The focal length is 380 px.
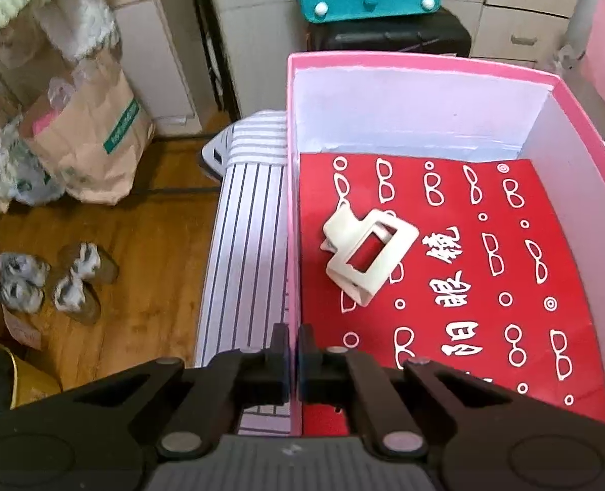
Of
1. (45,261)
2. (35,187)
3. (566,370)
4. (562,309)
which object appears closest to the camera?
(566,370)

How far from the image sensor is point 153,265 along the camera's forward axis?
102.9 cm

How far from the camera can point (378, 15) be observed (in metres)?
0.670

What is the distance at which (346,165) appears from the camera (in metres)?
0.278

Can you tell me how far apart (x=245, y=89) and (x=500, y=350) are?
991 mm

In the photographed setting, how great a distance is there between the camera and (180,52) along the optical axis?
98.9 centimetres

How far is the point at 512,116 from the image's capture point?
255 millimetres

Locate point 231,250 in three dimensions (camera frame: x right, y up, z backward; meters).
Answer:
(-0.052, -0.004, -0.276)

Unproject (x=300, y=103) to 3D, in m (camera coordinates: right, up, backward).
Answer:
(-0.001, 0.099, -0.250)

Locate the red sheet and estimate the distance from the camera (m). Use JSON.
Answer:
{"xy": [487, 286], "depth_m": 0.234}

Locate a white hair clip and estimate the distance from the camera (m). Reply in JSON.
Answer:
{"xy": [366, 251], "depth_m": 0.236}

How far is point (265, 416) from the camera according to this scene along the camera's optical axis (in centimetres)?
21.6

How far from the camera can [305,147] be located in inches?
11.31

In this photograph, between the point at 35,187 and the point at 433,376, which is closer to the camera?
the point at 433,376

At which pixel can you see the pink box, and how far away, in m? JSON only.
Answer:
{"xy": [589, 145], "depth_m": 0.199}

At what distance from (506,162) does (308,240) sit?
18.4 cm

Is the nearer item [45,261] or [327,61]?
[327,61]

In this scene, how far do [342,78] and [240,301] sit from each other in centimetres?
16.6

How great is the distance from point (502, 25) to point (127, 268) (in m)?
1.321

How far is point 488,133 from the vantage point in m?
0.273
